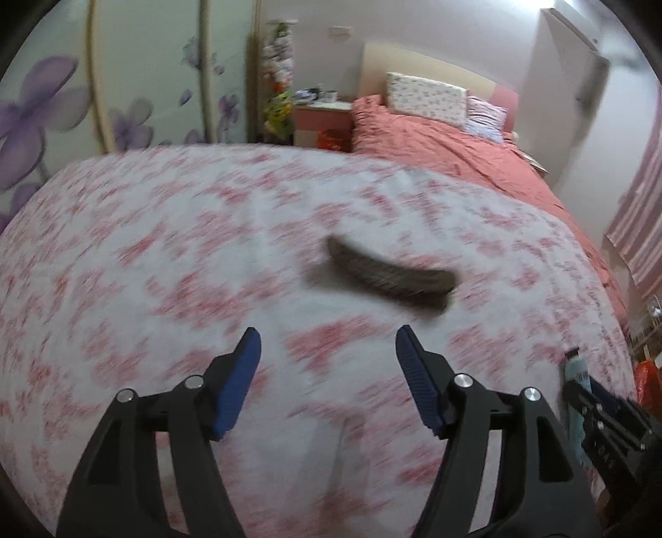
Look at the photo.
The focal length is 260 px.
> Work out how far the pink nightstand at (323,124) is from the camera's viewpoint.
~169.6 centimetres.
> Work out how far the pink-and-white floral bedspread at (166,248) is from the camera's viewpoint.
~19.3 centimetres.
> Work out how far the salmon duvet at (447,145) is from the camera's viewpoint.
~128.5 centimetres.
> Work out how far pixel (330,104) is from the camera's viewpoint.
~167.3 centimetres.
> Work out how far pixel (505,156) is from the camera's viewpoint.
~143.6 centimetres.
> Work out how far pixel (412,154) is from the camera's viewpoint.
~106.4 centimetres.
